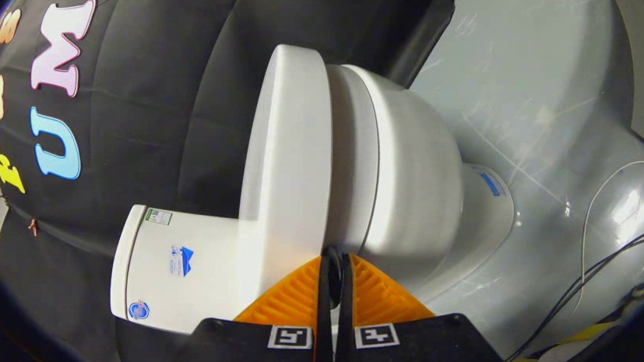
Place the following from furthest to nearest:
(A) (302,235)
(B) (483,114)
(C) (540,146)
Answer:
(B) (483,114) → (C) (540,146) → (A) (302,235)

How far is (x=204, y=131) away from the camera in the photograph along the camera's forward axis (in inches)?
29.59

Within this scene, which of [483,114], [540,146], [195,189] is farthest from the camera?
[195,189]

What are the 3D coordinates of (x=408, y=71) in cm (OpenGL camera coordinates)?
(37.0, 53.1, -93.0)

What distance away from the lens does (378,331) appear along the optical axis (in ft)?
0.244

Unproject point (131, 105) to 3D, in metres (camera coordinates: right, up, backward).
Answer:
(-0.617, 0.246, -0.591)

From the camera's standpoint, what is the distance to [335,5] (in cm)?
60.5

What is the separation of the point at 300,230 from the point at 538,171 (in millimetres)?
641

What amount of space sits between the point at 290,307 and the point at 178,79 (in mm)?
773

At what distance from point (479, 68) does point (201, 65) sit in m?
0.918

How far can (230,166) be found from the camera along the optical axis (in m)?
0.868

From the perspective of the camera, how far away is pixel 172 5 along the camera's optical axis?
1.417 feet

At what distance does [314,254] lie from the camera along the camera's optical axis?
0.153 meters

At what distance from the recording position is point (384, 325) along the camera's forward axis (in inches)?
3.07

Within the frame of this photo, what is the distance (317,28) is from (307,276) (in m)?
0.795

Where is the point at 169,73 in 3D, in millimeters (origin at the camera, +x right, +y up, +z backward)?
(-469, 348, -582)

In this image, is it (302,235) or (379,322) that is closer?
(379,322)

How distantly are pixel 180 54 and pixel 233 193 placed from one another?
2.022ft

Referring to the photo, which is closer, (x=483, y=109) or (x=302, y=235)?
(x=302, y=235)

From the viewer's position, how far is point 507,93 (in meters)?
0.559

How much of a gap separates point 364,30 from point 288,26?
0.890 feet

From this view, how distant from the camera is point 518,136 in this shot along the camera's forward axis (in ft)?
1.729
